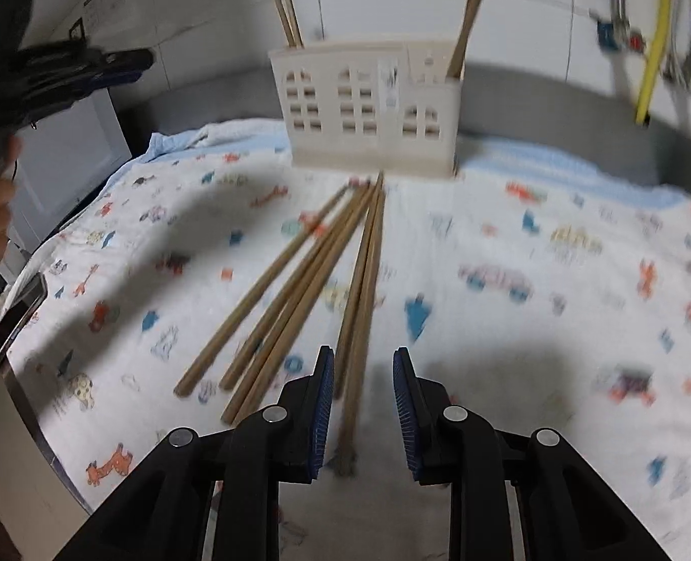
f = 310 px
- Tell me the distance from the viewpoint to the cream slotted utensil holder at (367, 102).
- Roughly 26.1 cm.
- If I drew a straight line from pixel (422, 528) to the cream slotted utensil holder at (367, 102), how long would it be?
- Roughly 32.5 cm.
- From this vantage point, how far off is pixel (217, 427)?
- Roughly 15.5 cm.
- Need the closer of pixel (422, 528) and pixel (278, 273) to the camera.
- Pixel (422, 528).
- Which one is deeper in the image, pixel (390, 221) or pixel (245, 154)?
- Pixel (245, 154).
